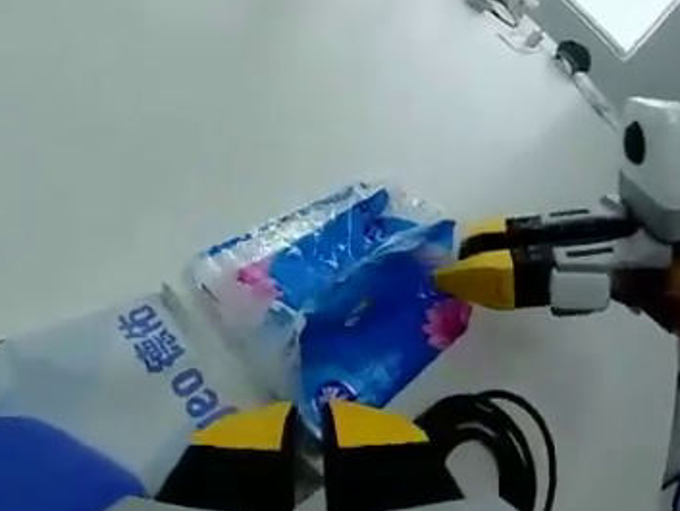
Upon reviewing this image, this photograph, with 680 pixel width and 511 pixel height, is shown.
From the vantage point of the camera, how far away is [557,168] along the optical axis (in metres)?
0.47

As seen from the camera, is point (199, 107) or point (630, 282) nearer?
point (630, 282)

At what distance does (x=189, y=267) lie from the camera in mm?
181

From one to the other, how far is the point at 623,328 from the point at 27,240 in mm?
520

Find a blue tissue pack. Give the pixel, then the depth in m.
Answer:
(353,282), 0.190 m

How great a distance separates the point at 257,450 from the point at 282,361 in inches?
2.72

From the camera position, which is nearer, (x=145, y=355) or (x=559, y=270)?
(x=145, y=355)

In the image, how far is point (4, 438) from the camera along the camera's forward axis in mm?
93

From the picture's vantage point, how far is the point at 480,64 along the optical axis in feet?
1.75

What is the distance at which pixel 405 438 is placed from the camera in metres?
0.10

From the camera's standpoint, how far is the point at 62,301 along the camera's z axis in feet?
0.47

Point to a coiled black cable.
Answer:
(499, 432)

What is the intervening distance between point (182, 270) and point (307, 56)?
0.23 m

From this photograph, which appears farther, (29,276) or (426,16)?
(426,16)

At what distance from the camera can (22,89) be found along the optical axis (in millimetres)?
171

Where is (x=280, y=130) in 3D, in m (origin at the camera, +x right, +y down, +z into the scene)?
(-0.039, -0.082, 0.254)

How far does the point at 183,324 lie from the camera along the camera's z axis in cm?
14.4

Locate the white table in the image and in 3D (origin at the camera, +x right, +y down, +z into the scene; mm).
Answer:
[126,58], at (-142, -130, 220)

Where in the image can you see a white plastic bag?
(39, 442)

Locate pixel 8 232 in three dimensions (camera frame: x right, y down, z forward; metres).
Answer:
(-0.151, -0.007, 0.140)

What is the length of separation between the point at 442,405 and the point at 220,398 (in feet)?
0.38
